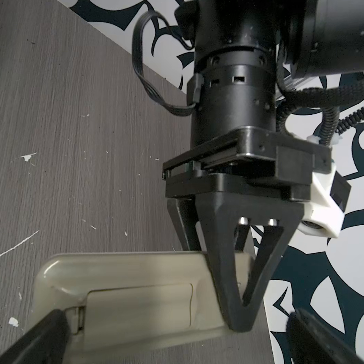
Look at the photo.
Report fingertip-to-remote control located at <135, 301> range. Report lengths in m.
Answer: 0.031
